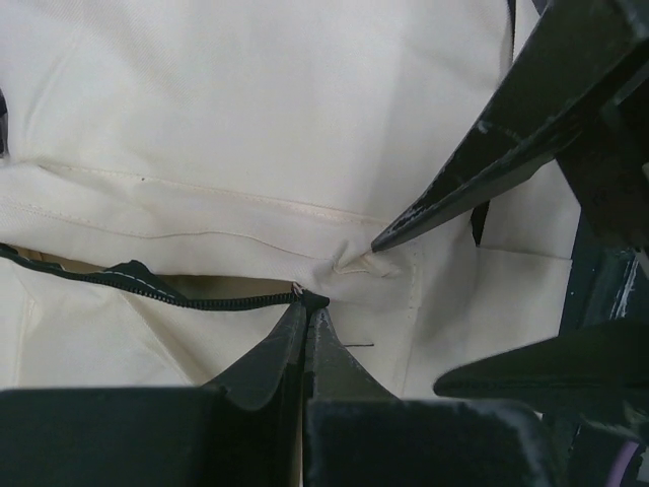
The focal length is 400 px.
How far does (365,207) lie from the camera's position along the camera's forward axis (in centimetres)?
20.9

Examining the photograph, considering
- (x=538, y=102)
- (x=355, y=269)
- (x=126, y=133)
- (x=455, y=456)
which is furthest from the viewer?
(x=126, y=133)

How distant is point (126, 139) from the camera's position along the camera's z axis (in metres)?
0.219

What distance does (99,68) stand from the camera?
8.41 inches

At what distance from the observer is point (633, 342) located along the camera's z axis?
118 millimetres

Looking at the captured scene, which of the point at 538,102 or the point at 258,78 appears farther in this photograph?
the point at 258,78

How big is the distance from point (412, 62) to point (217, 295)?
15.7 cm

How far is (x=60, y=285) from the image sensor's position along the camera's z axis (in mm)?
205

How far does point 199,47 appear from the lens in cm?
21.1

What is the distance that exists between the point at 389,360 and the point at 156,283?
123 millimetres

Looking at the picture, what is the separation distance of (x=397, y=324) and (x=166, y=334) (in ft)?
0.387

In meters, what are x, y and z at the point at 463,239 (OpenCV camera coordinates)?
(0.069, -0.004, 0.204)

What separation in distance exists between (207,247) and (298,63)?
0.353ft

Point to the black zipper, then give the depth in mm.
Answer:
[152, 289], 184 mm

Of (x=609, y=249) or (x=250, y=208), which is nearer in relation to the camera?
(x=609, y=249)

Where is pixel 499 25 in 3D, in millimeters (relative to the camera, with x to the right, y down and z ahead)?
(87, -114, 202)

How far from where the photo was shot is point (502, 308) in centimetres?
21.2

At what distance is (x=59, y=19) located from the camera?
0.685ft
